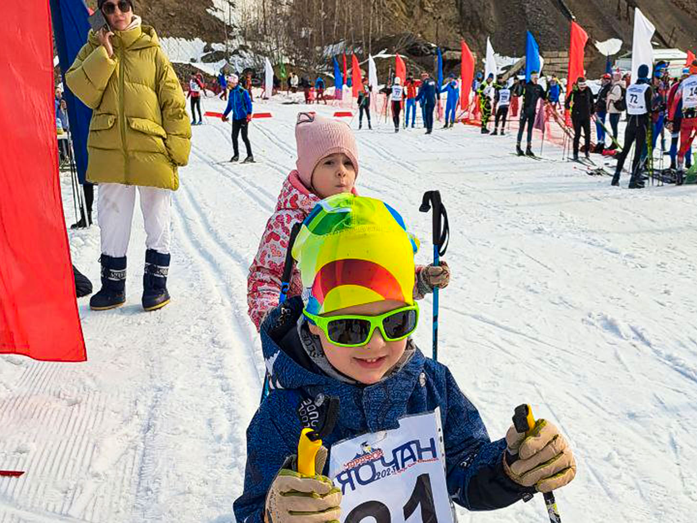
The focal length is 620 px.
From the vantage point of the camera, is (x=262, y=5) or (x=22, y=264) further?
(x=262, y=5)

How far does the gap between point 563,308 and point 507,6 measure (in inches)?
2428

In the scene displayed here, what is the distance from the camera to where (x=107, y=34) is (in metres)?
4.15

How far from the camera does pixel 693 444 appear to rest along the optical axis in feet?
10.4

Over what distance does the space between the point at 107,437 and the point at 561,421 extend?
2.39 m

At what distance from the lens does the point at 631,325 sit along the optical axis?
15.2ft

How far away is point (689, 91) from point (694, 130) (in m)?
0.68

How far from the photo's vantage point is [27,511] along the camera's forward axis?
2662 mm

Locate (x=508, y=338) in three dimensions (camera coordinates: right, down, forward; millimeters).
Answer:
(1172, 564, 4484)

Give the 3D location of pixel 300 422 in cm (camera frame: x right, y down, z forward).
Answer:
(-12, 40, 157)

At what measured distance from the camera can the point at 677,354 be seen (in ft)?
13.7

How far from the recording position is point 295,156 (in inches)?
578

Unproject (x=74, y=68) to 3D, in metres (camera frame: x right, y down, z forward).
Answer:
(-1.87, -1.32, 4.39)

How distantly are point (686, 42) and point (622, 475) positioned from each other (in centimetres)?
6559

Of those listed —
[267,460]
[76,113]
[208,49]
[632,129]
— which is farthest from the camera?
[208,49]

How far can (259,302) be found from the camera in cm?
255

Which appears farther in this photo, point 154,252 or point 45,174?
point 154,252

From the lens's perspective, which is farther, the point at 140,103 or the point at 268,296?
the point at 140,103

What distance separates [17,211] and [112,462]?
4.64ft

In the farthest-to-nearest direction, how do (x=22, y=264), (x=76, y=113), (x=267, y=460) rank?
(x=76, y=113) → (x=22, y=264) → (x=267, y=460)

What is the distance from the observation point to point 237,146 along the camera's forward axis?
13.8m

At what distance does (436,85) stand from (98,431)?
22321mm

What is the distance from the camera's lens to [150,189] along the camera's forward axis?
15.1 ft
